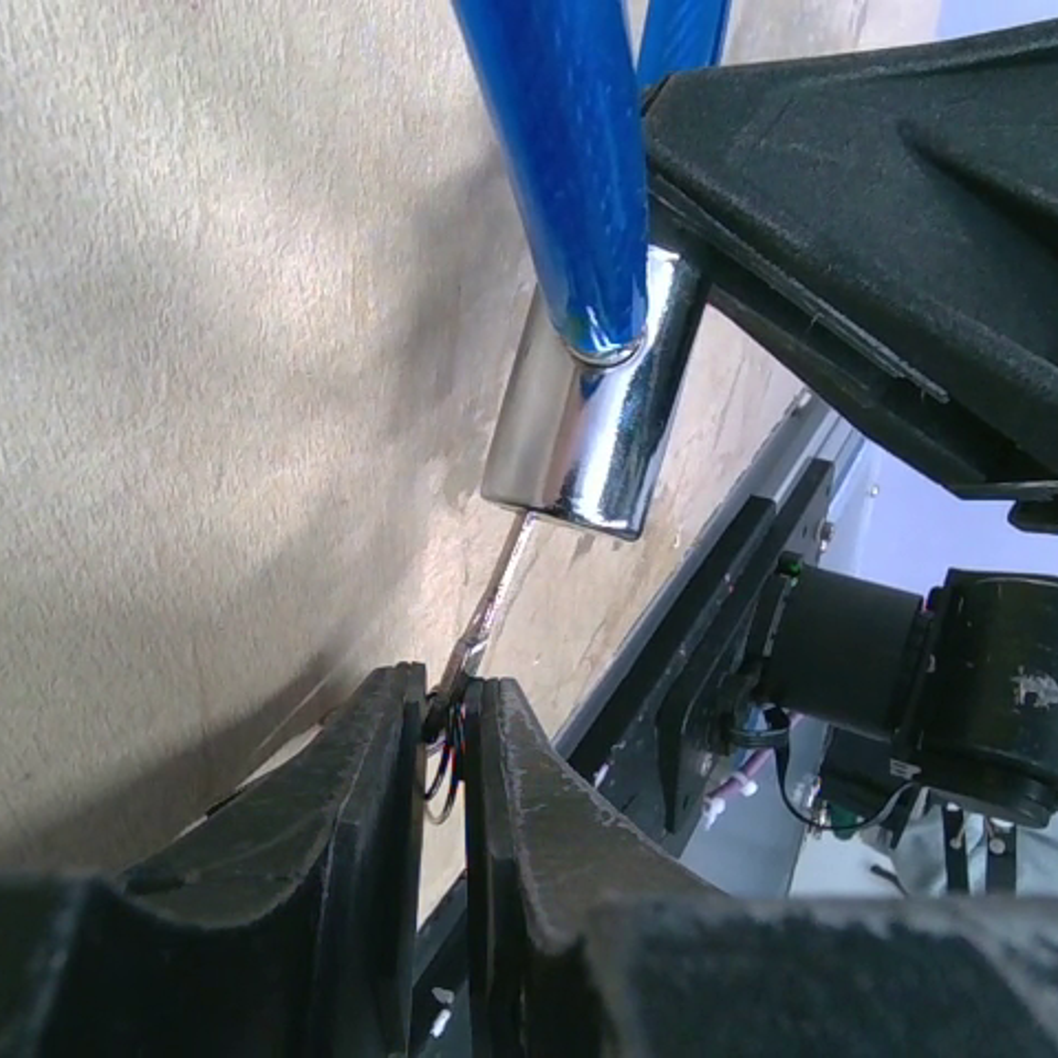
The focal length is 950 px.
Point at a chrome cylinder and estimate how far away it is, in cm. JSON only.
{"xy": [583, 424], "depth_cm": 12.8}
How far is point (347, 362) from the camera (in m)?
0.14
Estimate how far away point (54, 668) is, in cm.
10.7
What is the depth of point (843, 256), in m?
0.13
